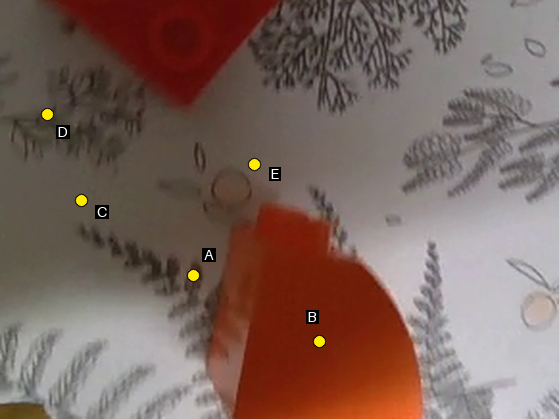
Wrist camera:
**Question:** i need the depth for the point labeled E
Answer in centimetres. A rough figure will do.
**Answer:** 15 centimetres

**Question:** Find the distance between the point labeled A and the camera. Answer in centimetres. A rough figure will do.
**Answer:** 15 centimetres

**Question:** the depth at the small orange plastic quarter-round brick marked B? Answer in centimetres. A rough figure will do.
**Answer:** 12 centimetres

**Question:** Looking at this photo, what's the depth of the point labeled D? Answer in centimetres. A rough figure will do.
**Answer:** 14 centimetres

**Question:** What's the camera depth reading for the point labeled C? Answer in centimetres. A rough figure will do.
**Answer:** 14 centimetres

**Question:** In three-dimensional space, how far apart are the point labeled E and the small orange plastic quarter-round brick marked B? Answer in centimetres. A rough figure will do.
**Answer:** 4 centimetres

